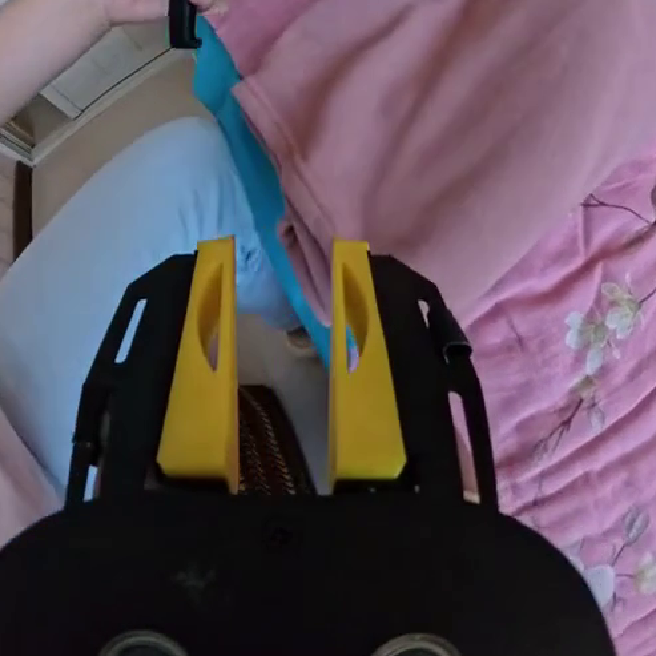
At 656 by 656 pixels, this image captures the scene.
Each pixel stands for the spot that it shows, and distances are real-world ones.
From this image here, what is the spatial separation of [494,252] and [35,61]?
1.137 ft

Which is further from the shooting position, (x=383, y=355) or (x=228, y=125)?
(x=228, y=125)

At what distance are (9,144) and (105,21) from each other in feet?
4.37

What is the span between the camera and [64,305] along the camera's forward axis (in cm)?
23.6

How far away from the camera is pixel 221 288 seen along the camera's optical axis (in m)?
0.10

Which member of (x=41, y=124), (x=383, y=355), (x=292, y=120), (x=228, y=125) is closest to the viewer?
(x=383, y=355)

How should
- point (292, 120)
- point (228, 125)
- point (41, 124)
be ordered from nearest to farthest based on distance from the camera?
point (292, 120)
point (228, 125)
point (41, 124)

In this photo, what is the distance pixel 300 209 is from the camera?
25.8 cm

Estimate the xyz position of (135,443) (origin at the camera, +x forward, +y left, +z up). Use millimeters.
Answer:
(63, 35, -23)

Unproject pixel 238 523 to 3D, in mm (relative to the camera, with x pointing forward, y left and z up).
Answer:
(52, 12, -30)

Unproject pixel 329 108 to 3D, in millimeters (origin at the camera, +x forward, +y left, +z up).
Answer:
(255, -5, 167)

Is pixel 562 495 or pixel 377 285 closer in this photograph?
pixel 377 285

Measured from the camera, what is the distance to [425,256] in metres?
0.24

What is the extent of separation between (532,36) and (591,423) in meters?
0.30

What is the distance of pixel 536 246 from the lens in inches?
8.99

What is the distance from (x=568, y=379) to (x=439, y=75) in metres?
0.24

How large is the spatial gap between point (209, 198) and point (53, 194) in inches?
45.95

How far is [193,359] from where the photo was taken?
7.8cm

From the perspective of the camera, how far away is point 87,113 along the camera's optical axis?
1.02 m

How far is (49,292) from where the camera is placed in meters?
0.23

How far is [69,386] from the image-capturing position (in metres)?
0.24

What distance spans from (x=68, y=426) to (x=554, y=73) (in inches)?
18.29

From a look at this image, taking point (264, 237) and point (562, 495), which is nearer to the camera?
point (562, 495)
